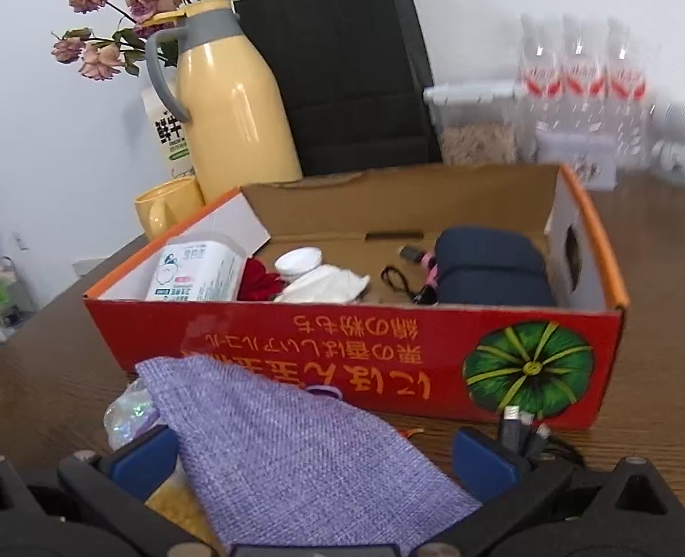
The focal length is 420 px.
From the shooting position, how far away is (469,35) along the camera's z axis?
1.752 ft

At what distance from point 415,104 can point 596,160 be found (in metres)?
0.238

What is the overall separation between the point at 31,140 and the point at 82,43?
680 millimetres

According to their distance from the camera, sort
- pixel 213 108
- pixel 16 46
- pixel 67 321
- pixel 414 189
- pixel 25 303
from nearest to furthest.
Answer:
pixel 414 189 < pixel 67 321 < pixel 213 108 < pixel 16 46 < pixel 25 303

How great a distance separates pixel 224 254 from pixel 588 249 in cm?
22.7

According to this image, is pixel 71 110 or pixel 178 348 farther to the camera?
pixel 71 110

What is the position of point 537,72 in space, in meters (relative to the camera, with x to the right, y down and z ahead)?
(0.264, -0.285, 0.484)

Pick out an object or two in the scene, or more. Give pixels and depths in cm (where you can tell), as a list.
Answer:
- white wipes pack [196,271]: 27.0 cm
- red cardboard box [372,356]: 19.3 cm
- dark blue case [486,268]: 23.1 cm
- purple cloth pouch [292,453]
- white cloth [327,282]: 33.0 cm
- crinkled clear wrapper [129,416]

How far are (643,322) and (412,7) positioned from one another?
0.490m

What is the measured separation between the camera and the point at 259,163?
51.3 cm

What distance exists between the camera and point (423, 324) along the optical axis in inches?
6.80

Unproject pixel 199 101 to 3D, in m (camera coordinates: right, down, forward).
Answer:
(-0.170, -0.221, 0.468)

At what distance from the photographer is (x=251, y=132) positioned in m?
0.495

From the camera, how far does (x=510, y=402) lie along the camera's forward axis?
178mm

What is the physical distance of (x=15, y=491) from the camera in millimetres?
55

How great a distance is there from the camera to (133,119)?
85.0 centimetres

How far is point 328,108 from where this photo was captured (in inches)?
22.44

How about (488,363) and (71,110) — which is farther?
(71,110)
